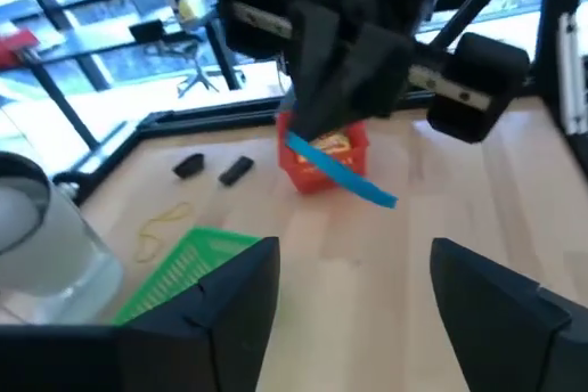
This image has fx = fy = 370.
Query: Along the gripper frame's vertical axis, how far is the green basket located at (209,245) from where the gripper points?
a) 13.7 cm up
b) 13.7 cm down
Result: b) 13.7 cm down
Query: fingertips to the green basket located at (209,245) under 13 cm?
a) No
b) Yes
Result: a) No
